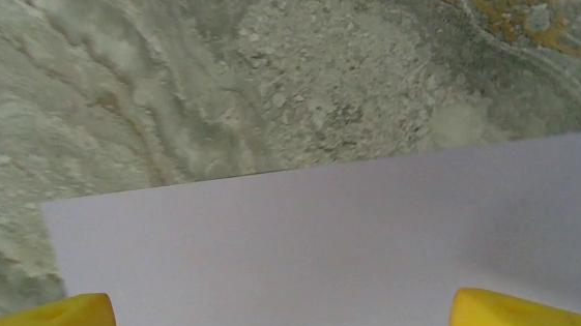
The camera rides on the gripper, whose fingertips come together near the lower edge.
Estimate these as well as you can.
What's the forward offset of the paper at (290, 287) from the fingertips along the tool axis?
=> Estimated 3.0 cm.
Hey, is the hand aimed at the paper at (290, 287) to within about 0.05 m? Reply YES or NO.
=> YES
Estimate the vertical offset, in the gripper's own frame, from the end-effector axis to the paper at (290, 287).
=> You'd move 2.1 cm down.
